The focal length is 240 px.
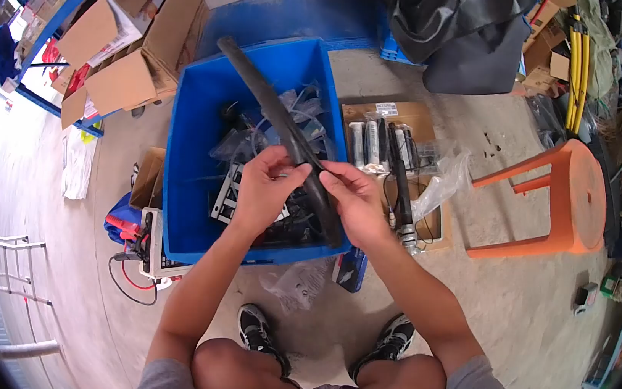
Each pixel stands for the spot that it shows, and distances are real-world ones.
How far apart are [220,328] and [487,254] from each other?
39.43 inches

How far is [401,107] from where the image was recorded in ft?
2.407

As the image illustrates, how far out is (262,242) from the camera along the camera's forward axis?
66.9cm

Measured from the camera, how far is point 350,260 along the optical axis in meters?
0.632

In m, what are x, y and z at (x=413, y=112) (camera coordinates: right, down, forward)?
(0.354, -0.281, 0.721)

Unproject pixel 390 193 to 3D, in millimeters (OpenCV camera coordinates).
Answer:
(243, -2, 698)

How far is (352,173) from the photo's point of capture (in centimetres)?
35.3

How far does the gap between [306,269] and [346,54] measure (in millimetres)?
853

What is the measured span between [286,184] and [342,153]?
0.187 meters

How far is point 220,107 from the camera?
0.708m

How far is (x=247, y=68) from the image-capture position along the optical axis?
11.65 inches

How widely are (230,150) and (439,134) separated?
2.478 ft

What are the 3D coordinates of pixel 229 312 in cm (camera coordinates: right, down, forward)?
(-28.1, 41.0, 70.4)

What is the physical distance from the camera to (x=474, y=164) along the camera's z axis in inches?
29.29

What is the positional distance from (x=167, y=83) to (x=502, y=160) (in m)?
1.296

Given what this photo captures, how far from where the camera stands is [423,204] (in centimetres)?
60.0

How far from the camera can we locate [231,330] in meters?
0.689

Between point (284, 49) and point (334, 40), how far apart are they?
9.16 inches
